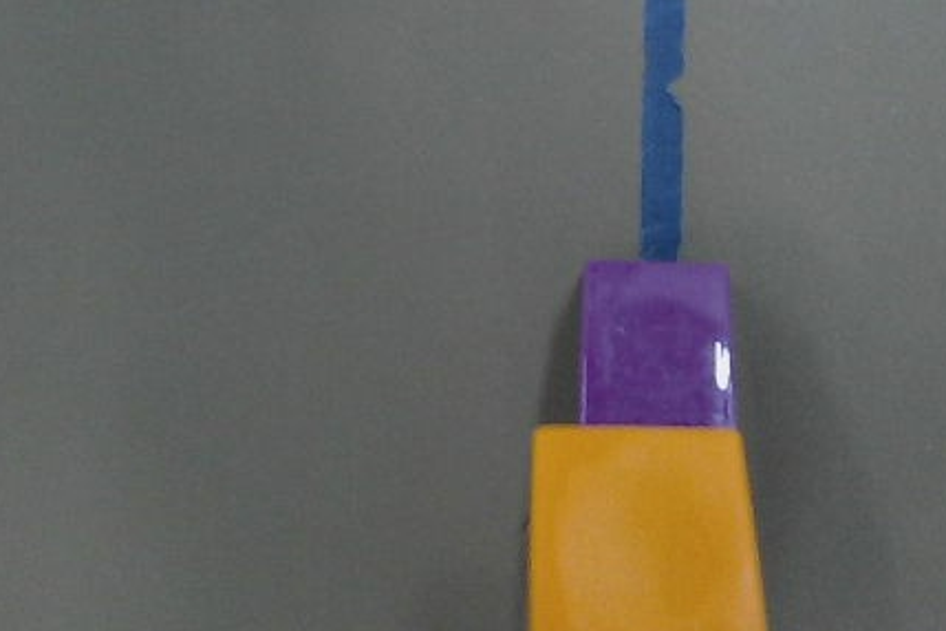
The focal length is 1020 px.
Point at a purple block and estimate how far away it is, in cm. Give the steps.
Location: (660, 345)
Endpoints: (578, 344), (730, 344)
Size in the image = 730 - 578 = 152 px
True size ~ 3.0 cm
Distance from the camera = focal length * true size / size in the image = 1020 * 3.0 / 152 = 20.1 cm
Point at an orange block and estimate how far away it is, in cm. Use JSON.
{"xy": [642, 559], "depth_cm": 14.9}
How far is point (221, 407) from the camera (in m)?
0.234
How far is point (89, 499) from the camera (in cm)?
23.2
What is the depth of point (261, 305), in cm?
23.8
